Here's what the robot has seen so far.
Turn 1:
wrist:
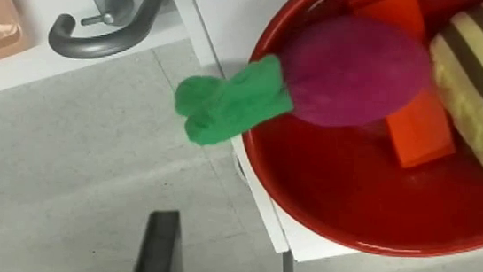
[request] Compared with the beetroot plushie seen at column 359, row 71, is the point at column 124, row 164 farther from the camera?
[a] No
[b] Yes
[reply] b
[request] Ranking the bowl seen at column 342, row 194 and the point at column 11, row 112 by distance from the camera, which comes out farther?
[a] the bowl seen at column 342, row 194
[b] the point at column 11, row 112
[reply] b
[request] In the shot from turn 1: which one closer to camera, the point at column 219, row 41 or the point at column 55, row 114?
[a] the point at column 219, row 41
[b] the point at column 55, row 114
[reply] a
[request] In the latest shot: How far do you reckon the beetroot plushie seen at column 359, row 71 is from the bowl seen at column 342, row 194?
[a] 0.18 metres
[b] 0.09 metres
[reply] b
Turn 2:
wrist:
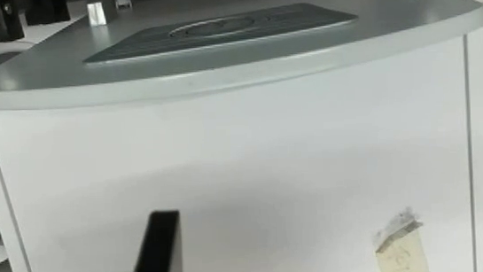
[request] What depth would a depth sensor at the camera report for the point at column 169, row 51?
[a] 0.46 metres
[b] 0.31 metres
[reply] b
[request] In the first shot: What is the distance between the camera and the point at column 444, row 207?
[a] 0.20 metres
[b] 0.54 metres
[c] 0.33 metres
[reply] c
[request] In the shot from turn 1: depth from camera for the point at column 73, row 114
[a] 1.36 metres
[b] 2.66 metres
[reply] a
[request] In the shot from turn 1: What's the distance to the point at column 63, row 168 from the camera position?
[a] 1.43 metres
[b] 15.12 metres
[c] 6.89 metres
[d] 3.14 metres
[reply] a
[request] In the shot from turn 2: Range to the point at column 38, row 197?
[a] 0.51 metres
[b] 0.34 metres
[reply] b
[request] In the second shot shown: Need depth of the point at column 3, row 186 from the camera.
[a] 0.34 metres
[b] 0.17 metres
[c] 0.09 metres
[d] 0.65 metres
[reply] a
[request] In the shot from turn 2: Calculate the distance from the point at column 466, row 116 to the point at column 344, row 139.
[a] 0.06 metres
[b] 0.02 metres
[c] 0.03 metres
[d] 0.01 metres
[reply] a
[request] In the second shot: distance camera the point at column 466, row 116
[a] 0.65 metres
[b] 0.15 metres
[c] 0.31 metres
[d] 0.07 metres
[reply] c
